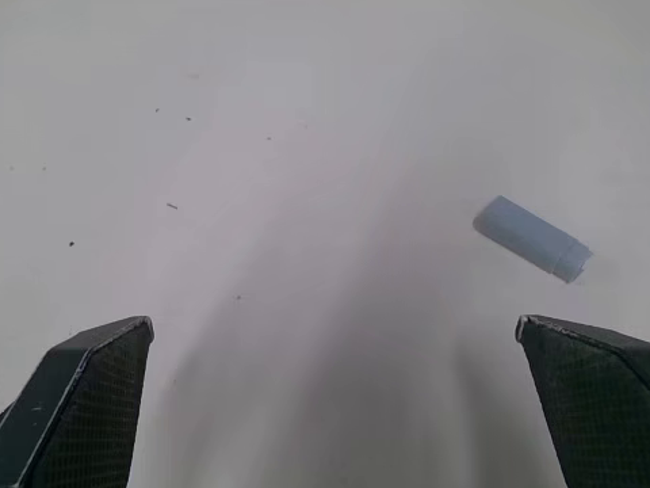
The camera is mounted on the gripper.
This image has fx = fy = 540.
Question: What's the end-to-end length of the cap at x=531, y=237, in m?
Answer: 0.032 meters.

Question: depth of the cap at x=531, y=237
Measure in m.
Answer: 0.150 meters.

